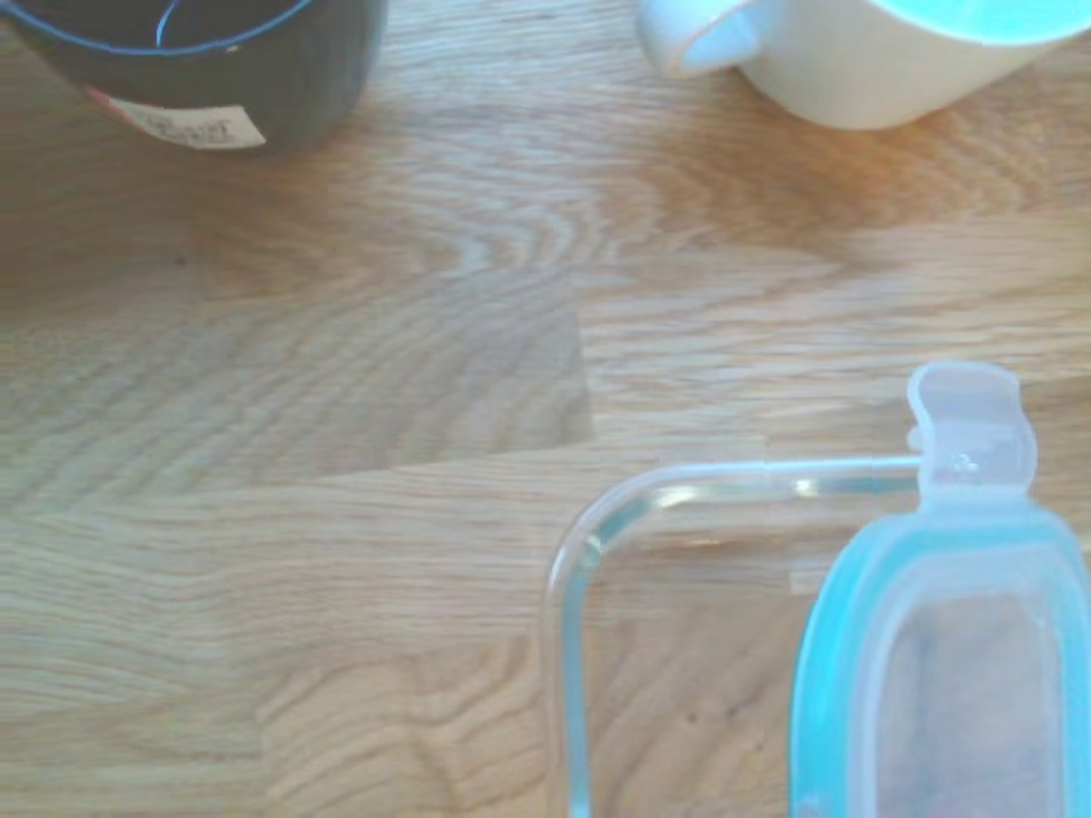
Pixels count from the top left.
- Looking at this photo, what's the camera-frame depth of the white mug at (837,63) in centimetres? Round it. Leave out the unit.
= 26
